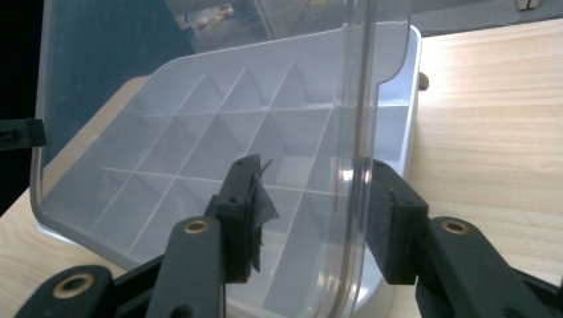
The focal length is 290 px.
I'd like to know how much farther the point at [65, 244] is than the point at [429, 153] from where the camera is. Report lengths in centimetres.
The point at [65, 244] is farther by 10.7 cm.
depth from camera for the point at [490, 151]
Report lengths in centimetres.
The depth is 22.6 cm.
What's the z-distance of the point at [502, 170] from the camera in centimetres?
About 21.5 cm from the camera.
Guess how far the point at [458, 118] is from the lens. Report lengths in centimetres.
It's roughly 25.5 cm from the lens.
